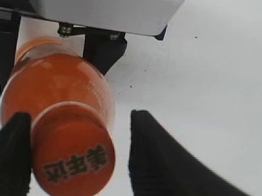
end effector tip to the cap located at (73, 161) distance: 0.5 inches.
